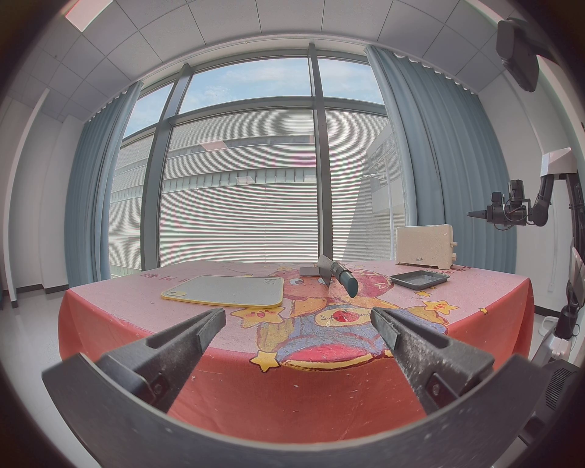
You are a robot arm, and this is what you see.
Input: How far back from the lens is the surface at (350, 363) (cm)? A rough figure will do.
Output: 10
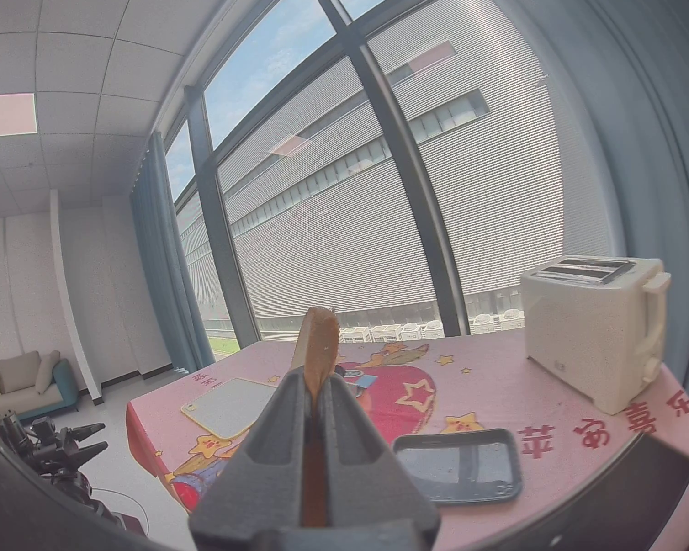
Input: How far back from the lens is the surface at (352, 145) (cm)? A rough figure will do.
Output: 96
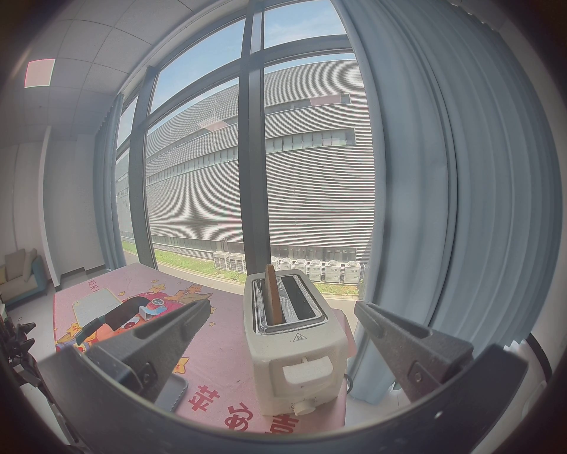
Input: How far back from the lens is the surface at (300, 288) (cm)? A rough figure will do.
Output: 26
